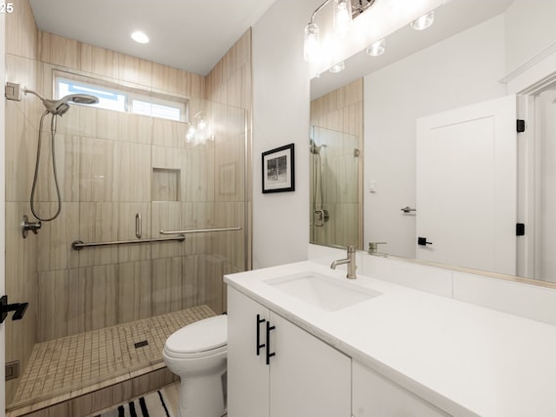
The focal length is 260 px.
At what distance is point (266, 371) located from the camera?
94 centimetres

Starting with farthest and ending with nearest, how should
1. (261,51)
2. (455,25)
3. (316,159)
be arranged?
(261,51), (316,159), (455,25)

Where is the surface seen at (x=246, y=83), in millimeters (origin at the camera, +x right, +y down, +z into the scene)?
(-265, -1073, 2191)

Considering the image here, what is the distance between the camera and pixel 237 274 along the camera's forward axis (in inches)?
50.0

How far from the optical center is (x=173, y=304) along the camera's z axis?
7.76 ft

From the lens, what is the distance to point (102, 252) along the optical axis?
217 cm

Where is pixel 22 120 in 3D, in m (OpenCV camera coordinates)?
(-1.57, -0.54, 1.60)

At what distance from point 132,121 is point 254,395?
7.14 ft

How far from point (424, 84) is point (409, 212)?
0.54 meters

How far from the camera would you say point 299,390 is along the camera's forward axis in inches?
30.9

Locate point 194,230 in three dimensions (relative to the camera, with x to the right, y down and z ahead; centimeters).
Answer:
(-73, 20, 226)

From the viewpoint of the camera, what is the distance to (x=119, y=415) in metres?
1.53

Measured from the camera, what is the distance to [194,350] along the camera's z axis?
138 cm

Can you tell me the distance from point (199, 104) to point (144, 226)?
1196 mm

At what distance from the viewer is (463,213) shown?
0.96m

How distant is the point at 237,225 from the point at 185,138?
2.98 feet

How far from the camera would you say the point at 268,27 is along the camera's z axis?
75.0 inches

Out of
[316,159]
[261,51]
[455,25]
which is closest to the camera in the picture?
[455,25]

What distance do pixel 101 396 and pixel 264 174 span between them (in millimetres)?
1754

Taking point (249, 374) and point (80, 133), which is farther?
point (80, 133)

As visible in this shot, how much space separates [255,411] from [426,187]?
1.14m

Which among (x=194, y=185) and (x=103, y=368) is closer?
(x=103, y=368)
